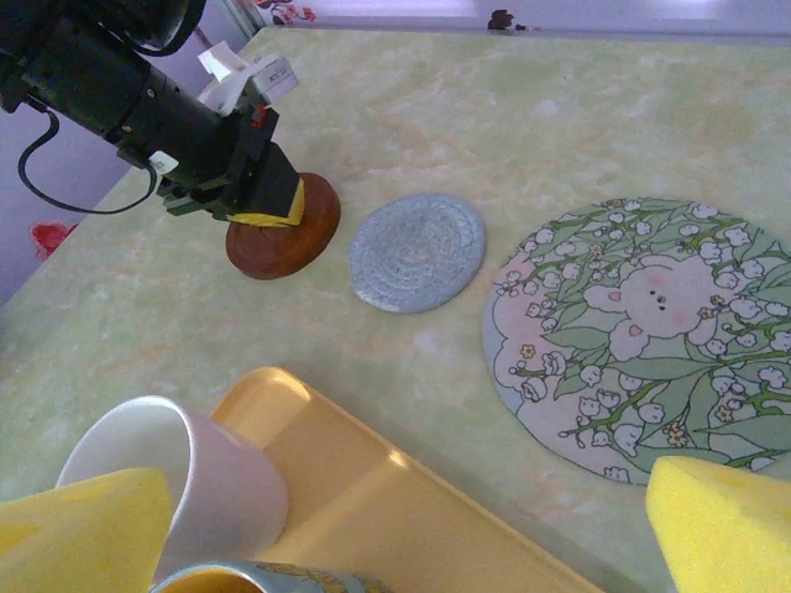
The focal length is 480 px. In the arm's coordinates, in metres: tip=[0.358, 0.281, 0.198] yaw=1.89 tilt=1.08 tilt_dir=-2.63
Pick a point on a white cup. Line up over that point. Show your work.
White cup: at (226, 487)
Where the gripper would land: (534, 569)
Offset right in the image: about -0.127 m
Offset up in the image: about 0.034 m
Image right, in the arm's axes = (cos(yaw), sin(yaw)) = (cos(1.89), sin(1.89)) = (-0.314, 0.949)
Image up, in the arm's axes = (-sin(yaw), cos(yaw)) = (-0.949, -0.314)
Move = offset right * image right + offset up * image up = -0.127 * (-0.314, 0.949) + 0.034 * (-0.949, -0.314) = (0.008, -0.131) m
New position = tip + move = (0.358, 0.281) + (0.008, -0.131) = (0.366, 0.150) m
Length of the move = sqrt(0.008^2 + (-0.131)^2) = 0.131 m
Lined up already (within 0.02 m)? 0.131 >= 0.02, so no
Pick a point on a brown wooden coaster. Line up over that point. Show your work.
Brown wooden coaster: at (267, 252)
Where the gripper would land: (534, 569)
Offset right in the image: about -0.175 m
Offset up in the image: about 0.237 m
Image right, in the arm's axes = (cos(yaw), sin(yaw)) = (cos(1.89), sin(1.89)) = (-0.314, 0.949)
Image up, in the arm's axes = (-sin(yaw), cos(yaw)) = (-0.949, -0.314)
Move = offset right * image right + offset up * image up = -0.175 * (-0.314, 0.949) + 0.237 * (-0.949, -0.314) = (-0.170, -0.240) m
New position = tip + move = (0.358, 0.281) + (-0.170, -0.240) = (0.188, 0.041) m
Length of the move = sqrt((-0.170)^2 + (-0.240)^2) = 0.294 m
Lined up already (within 0.02 m)? 0.294 >= 0.02, so no
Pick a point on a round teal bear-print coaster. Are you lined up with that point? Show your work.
Round teal bear-print coaster: at (638, 315)
Where the gripper would land: (534, 569)
Offset right in the image: about 0.080 m
Offset up in the image: about 0.124 m
Image right, in the arm's axes = (cos(yaw), sin(yaw)) = (cos(1.89), sin(1.89)) = (-0.314, 0.949)
Image up, in the arm's axes = (-sin(yaw), cos(yaw)) = (-0.949, -0.314)
Move = offset right * image right + offset up * image up = 0.080 * (-0.314, 0.949) + 0.124 * (-0.949, -0.314) = (-0.143, 0.037) m
New position = tip + move = (0.358, 0.281) + (-0.143, 0.037) = (0.215, 0.318) m
Length of the move = sqrt((-0.143)^2 + 0.037^2) = 0.148 m
Lined up (within 0.02 m)? 0.148 >= 0.02, so no
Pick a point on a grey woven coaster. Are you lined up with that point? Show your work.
Grey woven coaster: at (415, 252)
Where the gripper would land: (534, 569)
Offset right in the image: about -0.050 m
Offset up in the image: about 0.205 m
Image right, in the arm's axes = (cos(yaw), sin(yaw)) = (cos(1.89), sin(1.89)) = (-0.314, 0.949)
Image up, in the arm's axes = (-sin(yaw), cos(yaw)) = (-0.949, -0.314)
Move = offset right * image right + offset up * image up = -0.050 * (-0.314, 0.949) + 0.205 * (-0.949, -0.314) = (-0.179, -0.112) m
New position = tip + move = (0.358, 0.281) + (-0.179, -0.112) = (0.179, 0.169) m
Length of the move = sqrt((-0.179)^2 + (-0.112)^2) = 0.211 m
Lined up (within 0.02 m)? 0.211 >= 0.02, so no
